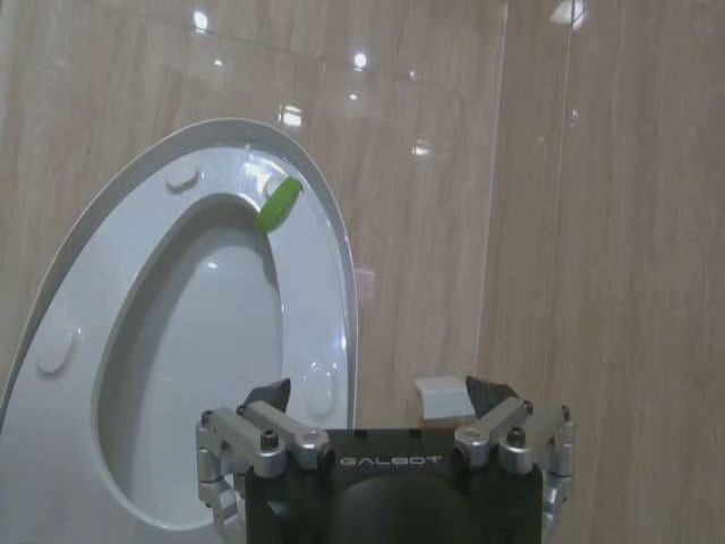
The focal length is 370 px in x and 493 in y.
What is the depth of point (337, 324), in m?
0.442
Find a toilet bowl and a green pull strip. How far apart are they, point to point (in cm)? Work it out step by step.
Toilet bowl: pixel (175, 306), depth: about 48.8 cm
Green pull strip: pixel (275, 210), depth: about 47.6 cm
Difference in the image plane: about 16.8 cm
Depth difference = 48.8 - 47.6 = 1.2 cm
Total distance = sqrt(difference in the image plane^2 + depth difference^2) = sqrt(16.8^2 + 1.2^2) = 16.8 cm
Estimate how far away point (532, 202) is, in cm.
64.6
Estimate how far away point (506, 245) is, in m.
0.725
